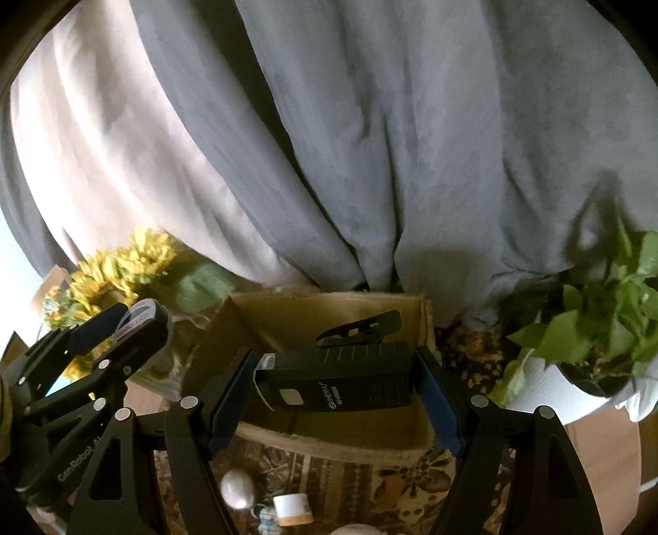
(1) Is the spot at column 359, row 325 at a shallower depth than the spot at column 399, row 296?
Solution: yes
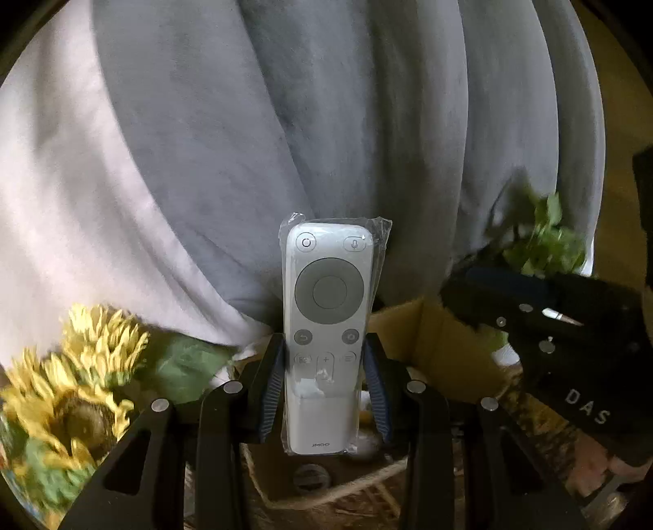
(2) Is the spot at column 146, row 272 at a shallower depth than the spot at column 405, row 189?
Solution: yes
